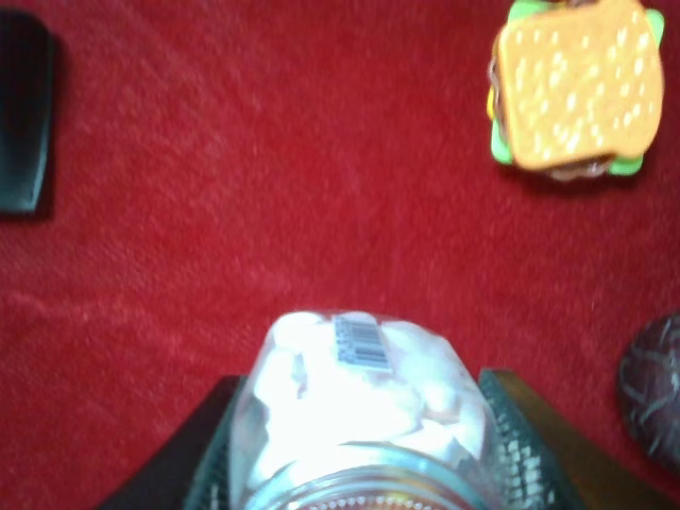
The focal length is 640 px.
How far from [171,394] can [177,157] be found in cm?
9.6

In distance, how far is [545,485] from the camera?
3.52 inches

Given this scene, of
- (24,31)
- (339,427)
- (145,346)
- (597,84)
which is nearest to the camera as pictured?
(339,427)

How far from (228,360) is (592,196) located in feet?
0.510

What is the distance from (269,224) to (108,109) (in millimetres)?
76

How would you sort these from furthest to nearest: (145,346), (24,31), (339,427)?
1. (145,346)
2. (24,31)
3. (339,427)

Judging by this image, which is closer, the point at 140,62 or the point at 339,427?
the point at 339,427

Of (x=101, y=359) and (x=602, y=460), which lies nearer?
(x=602, y=460)

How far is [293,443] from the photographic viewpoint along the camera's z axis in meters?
0.087

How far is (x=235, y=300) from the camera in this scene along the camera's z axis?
10.10 inches

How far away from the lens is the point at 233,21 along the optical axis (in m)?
0.245

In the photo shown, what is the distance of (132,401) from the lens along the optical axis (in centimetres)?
26.5

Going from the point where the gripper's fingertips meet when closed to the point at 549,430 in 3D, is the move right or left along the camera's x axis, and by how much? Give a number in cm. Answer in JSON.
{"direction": "right", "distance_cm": 2.7}

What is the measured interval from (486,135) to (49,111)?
0.167m

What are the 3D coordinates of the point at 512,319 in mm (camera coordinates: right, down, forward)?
(68, 24, 251)

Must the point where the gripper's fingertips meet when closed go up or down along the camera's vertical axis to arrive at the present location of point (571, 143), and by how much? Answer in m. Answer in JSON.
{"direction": "up", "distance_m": 0.069}

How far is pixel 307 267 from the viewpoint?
0.253 metres

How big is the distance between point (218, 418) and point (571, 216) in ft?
0.605

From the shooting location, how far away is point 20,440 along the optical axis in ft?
0.886

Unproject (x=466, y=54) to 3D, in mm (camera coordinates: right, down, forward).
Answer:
(48, -76, 241)

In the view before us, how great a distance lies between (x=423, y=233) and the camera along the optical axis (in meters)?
0.249

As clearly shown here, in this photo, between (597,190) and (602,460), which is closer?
(602,460)

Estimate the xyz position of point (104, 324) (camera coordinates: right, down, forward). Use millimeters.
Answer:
(-94, 27, 261)

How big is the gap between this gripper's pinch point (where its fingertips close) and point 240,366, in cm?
14.8

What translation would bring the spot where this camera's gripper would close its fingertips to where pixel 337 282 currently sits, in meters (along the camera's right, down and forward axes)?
(-0.005, -0.021, 0.133)

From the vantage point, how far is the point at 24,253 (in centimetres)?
26.0

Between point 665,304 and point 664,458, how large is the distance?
0.060 m
